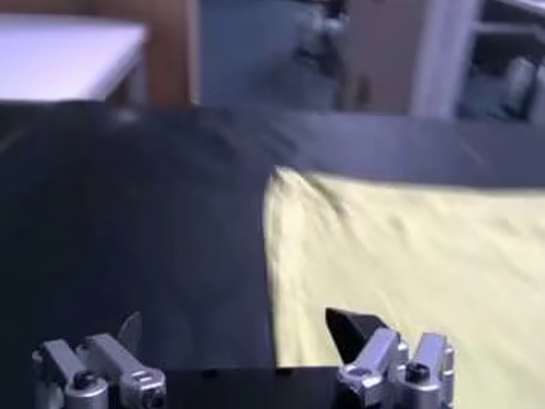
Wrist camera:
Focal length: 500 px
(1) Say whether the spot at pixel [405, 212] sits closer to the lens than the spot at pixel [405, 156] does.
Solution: yes
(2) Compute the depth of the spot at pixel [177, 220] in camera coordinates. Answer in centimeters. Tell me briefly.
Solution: Roughly 42.8cm.
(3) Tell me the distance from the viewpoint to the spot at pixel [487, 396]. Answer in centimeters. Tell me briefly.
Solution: Depth: 30.6cm.
